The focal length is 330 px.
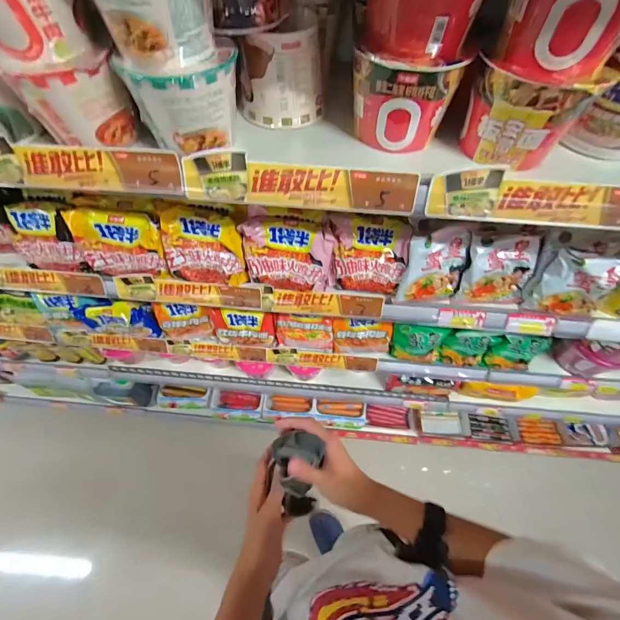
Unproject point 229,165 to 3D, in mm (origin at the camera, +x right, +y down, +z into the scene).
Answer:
(-102, -183, 415)

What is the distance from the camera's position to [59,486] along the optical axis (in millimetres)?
1590

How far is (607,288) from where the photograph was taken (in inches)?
22.34

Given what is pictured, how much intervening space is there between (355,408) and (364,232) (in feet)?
3.164

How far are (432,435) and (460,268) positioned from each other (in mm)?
1007

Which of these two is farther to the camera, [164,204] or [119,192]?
[164,204]

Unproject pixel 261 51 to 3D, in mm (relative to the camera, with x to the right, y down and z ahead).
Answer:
(-61, -323, 411)

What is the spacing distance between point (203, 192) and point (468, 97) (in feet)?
1.185

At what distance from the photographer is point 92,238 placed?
1.908 feet

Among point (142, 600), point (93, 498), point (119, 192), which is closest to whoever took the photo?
point (119, 192)

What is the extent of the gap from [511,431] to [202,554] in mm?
1474

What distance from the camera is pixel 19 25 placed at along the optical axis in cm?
31.8

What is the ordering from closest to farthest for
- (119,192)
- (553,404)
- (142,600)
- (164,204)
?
1. (119,192)
2. (164,204)
3. (553,404)
4. (142,600)

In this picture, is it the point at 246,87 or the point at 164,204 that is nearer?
the point at 246,87

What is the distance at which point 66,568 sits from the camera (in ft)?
4.836

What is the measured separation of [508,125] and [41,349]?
1.392 metres

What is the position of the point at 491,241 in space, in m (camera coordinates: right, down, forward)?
(0.311, -0.117, 0.564)

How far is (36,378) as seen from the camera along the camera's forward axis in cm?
126.8

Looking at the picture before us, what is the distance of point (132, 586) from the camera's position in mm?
1455

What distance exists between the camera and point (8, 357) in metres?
1.150

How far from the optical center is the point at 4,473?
5.078 ft

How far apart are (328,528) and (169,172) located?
136.8cm

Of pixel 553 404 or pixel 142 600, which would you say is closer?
pixel 553 404
